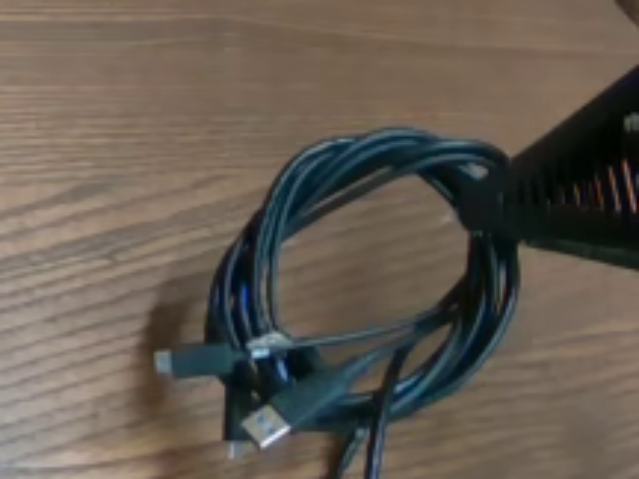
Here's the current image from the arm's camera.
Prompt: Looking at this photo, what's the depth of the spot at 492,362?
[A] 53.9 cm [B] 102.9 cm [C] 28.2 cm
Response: A

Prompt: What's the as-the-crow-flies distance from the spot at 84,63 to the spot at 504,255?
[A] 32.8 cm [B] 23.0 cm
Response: B

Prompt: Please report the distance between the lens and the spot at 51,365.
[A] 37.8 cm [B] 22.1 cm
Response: A

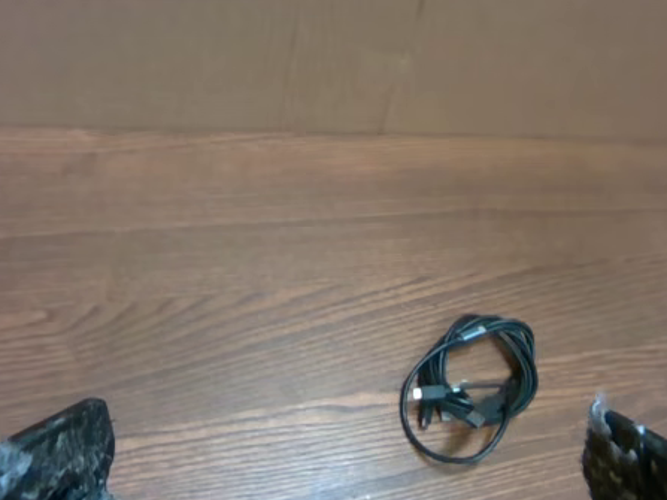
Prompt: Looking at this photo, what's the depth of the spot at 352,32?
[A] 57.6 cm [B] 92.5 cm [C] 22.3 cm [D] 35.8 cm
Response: A

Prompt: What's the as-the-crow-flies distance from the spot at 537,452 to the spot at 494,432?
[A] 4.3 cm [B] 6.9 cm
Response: A

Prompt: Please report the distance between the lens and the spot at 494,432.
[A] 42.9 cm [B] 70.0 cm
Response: A

